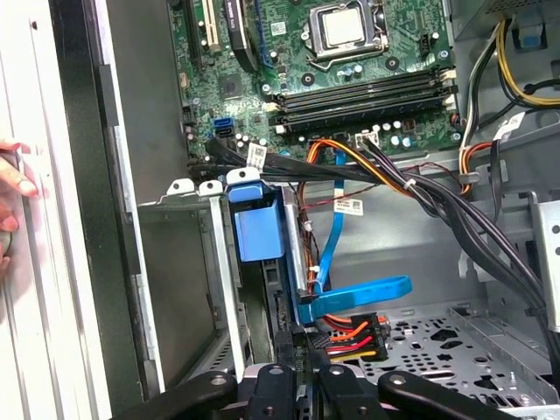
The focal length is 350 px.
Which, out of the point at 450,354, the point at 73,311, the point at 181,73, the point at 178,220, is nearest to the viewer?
the point at 450,354

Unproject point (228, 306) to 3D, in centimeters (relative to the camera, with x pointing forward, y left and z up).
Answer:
(18.6, 2.7, -4.9)

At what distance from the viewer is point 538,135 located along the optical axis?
195mm

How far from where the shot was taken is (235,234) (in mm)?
185

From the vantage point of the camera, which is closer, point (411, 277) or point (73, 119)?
point (73, 119)

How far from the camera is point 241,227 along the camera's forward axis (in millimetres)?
181

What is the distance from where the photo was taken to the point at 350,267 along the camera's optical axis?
33.2 cm

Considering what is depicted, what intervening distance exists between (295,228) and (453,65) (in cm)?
23.6

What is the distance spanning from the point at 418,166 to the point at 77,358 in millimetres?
397

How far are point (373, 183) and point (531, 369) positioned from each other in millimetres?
151

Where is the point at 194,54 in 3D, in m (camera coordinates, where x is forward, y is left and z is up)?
(0.317, 0.077, 0.147)

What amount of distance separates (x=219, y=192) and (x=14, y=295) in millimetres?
337

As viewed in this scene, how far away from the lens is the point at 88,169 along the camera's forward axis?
0.564ft

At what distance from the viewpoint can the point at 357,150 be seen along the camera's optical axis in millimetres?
290

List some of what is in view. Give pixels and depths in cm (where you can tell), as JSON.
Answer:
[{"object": "orange-red-black power plug", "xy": [350, 338], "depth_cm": 17.9}, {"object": "metal drive cage", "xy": [178, 197], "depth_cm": 19.6}, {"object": "disk", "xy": [258, 229], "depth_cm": 18.0}, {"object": "blue data cable", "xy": [350, 296]}]

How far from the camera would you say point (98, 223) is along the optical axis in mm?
172

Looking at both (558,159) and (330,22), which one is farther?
(330,22)

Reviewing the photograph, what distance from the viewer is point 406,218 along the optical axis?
324 mm
